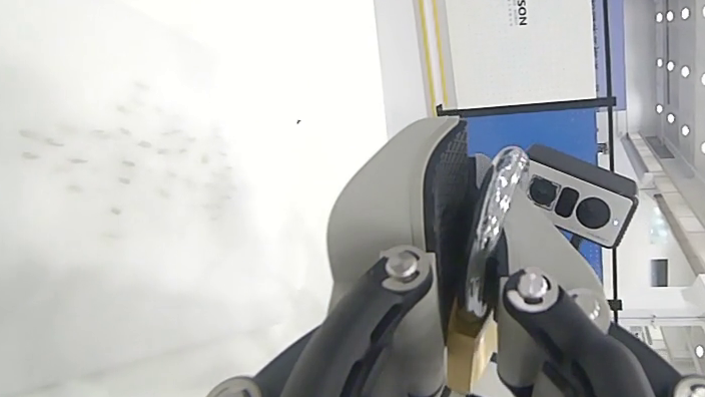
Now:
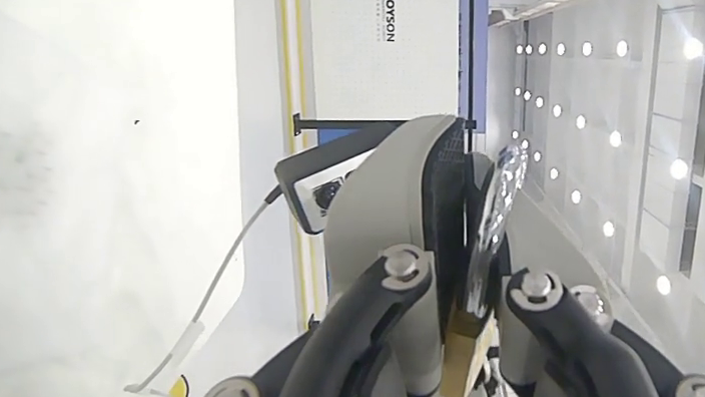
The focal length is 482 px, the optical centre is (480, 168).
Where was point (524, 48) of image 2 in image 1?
[664, 15]
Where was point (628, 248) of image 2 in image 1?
out of view
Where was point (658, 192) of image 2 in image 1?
out of view
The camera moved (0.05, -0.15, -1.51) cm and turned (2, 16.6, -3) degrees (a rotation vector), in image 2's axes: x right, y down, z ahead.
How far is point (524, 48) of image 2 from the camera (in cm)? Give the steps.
In image 1: (664, 15)
Lens distortion: small
Corrected for the turn = (664, 15) rotated by (-2, -16.6, 3) degrees = (522, 48)
Parallax in x = 522 - 524 = -2 px, too small to triangulate
Depth by eye ≈ 736.7 cm
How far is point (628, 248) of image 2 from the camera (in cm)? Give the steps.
In image 1: out of view, so can't triangulate
Depth by eye ≈ 644.7 cm
